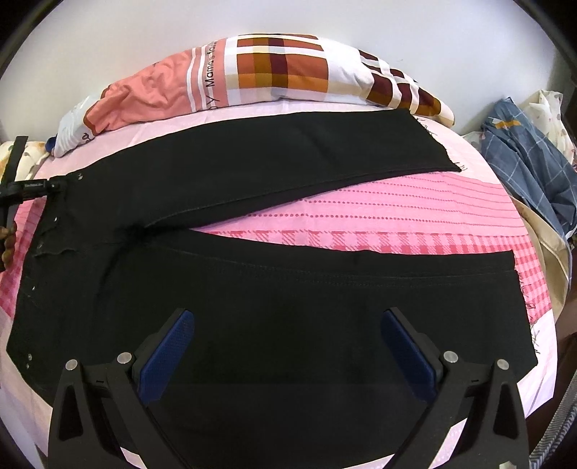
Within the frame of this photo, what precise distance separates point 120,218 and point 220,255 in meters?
0.132

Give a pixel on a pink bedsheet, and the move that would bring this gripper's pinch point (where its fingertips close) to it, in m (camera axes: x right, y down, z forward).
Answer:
(415, 209), offset (0.158, -0.080, 0.113)

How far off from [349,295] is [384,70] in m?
0.508

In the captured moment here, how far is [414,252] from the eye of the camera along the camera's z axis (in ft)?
0.690

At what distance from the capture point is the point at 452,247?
0.216 metres

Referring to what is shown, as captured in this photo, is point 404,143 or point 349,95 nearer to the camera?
point 404,143

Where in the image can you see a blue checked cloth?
(527, 159)

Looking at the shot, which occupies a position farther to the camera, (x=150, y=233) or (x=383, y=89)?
(x=383, y=89)

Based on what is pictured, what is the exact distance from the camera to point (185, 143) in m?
0.279

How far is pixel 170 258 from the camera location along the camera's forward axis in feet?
0.592

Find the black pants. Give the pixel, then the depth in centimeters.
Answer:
(252, 173), 24.5 centimeters

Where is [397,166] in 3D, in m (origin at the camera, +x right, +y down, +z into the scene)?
(0.159, -0.113, 0.280)

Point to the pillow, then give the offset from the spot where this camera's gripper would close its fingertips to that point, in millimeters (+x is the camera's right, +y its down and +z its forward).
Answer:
[274,72], offset (-25, -346, 182)

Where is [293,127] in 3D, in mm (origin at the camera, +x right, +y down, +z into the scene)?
(8, -183, 311)

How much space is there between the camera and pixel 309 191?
0.241 metres

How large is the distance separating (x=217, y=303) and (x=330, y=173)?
0.196 metres

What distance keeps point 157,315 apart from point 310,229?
161 mm

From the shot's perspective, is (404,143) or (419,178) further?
(404,143)

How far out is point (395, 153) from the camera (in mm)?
297

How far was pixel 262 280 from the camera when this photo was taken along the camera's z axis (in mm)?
180

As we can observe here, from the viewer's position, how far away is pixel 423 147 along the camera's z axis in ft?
1.038
